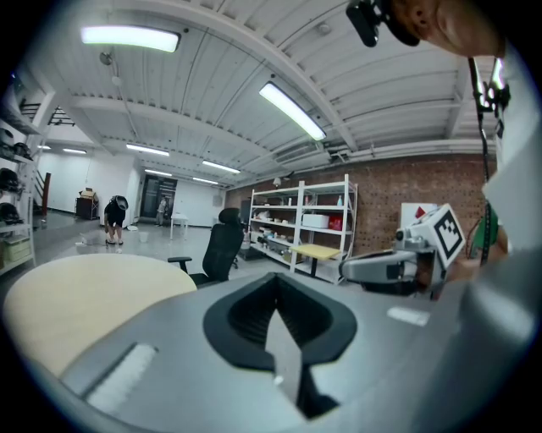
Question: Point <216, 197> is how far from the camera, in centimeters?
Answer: 605.5 centimeters

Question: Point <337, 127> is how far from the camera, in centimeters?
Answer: 163.2 centimeters

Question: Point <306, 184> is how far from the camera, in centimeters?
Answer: 324.9 centimeters

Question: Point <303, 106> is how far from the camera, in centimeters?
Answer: 156.0 centimeters

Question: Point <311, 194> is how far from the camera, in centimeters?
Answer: 295.8 centimeters

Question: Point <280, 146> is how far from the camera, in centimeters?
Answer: 284.5 centimeters

